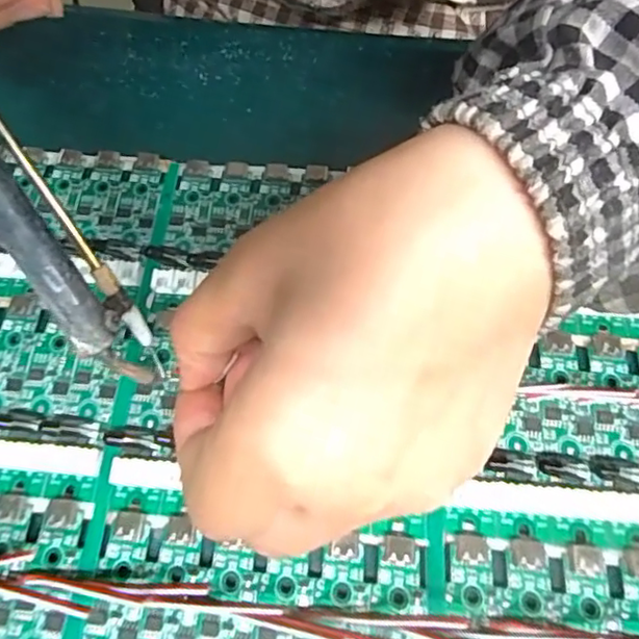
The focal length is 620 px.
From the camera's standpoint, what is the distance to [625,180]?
13.9 centimetres

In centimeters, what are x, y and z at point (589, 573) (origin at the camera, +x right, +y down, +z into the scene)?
(7.6, 6.8, 19.6)

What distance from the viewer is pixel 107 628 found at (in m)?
0.193

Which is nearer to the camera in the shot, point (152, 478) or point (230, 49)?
point (152, 478)

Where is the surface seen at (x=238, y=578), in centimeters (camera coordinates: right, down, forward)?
(-2.4, 7.2, 19.7)

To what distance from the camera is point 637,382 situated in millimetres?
215

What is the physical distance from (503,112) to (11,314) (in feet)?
0.585

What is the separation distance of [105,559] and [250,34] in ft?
0.699

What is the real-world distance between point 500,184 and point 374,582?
12.2 centimetres

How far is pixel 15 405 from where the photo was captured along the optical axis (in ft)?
0.693

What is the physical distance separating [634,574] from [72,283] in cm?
18.0

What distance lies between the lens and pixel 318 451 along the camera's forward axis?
0.138 meters

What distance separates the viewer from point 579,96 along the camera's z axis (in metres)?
0.138

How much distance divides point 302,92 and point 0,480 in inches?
7.15

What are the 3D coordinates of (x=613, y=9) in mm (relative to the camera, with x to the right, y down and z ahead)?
(71, -75, 140)

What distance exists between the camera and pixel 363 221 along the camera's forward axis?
0.139 m

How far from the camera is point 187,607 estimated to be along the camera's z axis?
0.193 metres

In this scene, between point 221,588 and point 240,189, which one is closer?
point 221,588

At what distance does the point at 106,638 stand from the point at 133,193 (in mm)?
145

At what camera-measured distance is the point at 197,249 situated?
0.230 meters
